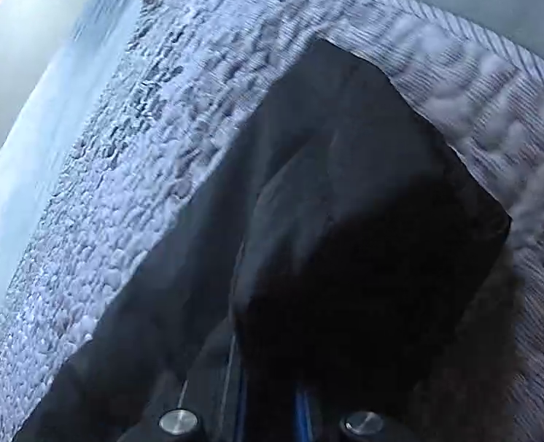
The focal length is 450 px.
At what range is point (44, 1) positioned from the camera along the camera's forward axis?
5.527ft

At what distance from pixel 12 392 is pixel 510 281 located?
650 millimetres

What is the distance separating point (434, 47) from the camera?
0.20m

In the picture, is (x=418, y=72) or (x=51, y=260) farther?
(x=51, y=260)

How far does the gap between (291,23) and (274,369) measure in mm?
262

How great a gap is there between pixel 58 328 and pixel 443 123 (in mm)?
438

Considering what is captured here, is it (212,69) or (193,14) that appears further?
(193,14)

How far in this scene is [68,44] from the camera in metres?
1.21

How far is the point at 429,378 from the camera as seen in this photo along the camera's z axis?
0.15 meters

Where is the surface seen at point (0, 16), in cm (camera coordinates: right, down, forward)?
(-125.8, -95.5, 163.5)

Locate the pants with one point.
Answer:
[341, 203]

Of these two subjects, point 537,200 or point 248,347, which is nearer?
point 248,347

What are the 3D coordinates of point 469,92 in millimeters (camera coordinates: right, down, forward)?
(88, -57, 179)

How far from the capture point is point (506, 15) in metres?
0.18

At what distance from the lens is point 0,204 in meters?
1.16

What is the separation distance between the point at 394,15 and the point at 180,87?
0.24 metres

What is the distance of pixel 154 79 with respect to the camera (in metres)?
0.50

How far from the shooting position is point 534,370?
0.424 ft
